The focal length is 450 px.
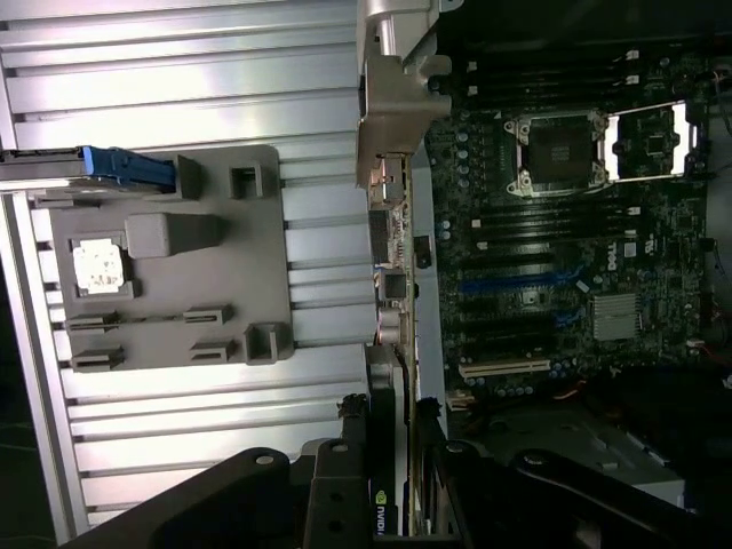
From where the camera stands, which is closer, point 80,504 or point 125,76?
point 125,76

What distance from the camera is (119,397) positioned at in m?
0.46

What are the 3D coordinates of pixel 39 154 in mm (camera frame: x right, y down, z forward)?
(-200, -77, 273)

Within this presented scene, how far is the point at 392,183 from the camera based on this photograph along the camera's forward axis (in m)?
0.14

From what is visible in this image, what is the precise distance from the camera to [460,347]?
43.7 cm

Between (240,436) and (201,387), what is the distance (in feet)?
0.21

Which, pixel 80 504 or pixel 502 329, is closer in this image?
pixel 502 329

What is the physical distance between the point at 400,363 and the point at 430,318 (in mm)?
131

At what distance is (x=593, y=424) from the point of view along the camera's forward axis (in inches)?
15.23

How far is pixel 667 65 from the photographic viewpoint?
405mm

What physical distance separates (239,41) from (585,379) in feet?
1.49

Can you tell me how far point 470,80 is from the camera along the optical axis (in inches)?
15.50

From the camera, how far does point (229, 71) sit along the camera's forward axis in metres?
0.41

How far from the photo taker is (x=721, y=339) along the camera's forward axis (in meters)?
0.44

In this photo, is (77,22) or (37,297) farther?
(37,297)

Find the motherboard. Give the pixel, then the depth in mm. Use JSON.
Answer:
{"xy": [548, 228], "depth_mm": 421}

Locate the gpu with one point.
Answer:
(391, 252)

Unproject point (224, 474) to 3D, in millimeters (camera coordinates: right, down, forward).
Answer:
(-29, 40, 92)
